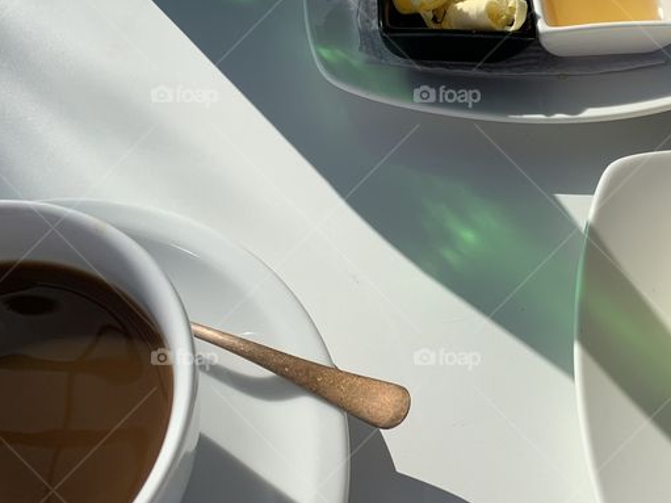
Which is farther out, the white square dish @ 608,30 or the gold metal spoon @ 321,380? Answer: white square dish
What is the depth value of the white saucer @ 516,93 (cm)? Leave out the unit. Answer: 54.5
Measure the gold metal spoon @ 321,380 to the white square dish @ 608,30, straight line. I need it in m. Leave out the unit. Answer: 0.184
